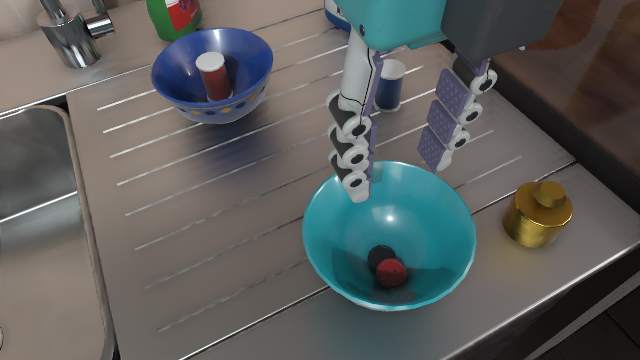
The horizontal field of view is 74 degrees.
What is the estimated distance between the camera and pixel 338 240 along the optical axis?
347mm

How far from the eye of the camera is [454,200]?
1.045 feet

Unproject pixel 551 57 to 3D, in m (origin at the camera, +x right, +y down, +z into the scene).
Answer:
(0.252, -0.134, 0.460)

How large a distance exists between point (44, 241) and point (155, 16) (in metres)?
0.326

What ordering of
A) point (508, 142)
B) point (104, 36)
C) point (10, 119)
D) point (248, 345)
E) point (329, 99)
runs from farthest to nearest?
point (104, 36)
point (10, 119)
point (508, 142)
point (248, 345)
point (329, 99)

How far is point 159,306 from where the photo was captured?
1.103ft

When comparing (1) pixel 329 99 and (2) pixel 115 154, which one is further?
(2) pixel 115 154

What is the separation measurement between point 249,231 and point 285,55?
250mm

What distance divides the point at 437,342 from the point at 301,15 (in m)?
0.449

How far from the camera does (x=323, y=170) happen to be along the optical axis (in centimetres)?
41.2

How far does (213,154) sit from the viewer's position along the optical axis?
16.94 inches

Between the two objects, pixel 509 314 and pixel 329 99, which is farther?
pixel 509 314

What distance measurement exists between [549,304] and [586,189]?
0.477 ft

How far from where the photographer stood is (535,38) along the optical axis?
0.145 m

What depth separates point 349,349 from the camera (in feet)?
1.017

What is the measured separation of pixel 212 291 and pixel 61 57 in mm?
374

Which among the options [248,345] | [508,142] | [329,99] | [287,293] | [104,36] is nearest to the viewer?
[329,99]

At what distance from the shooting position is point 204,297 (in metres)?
0.339

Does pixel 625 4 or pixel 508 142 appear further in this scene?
pixel 625 4

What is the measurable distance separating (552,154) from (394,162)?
0.598ft

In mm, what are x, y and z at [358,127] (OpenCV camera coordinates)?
(19, -25, 204)

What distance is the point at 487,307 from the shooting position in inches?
12.77

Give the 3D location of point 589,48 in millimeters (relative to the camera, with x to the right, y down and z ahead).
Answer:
(298, -145, 467)
